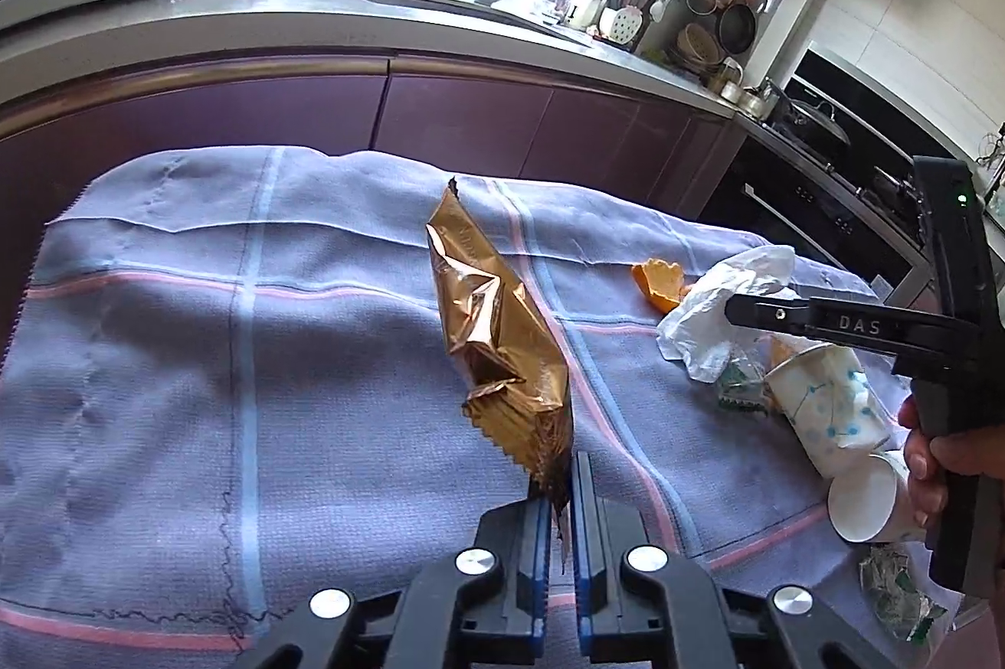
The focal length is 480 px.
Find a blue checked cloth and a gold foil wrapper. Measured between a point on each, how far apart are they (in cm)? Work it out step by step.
Blue checked cloth: pixel (230, 425), depth ~ 13.6 cm
Gold foil wrapper: pixel (498, 335), depth ~ 12.5 cm
Gap in the image plane ~ 10.5 cm
Depth gap = 13.6 - 12.5 = 1.1 cm
Straight-line distance = sqrt(gap in the image plane**2 + depth gap**2) = sqrt(10.5**2 + 1.1**2) = 10.6 cm
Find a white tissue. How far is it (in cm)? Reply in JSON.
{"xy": [698, 335], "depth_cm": 24.9}
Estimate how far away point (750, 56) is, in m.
1.721
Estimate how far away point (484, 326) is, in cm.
12.1
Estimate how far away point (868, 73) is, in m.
1.458
